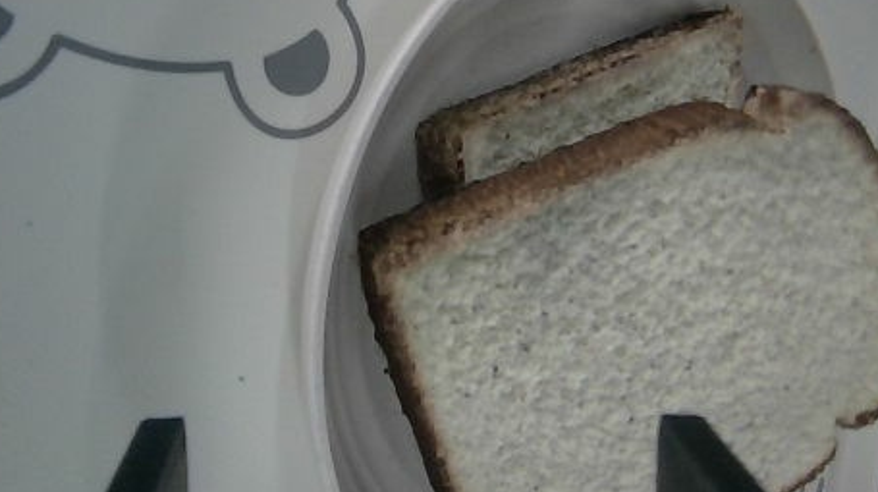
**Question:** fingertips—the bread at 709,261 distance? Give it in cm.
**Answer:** 9.6

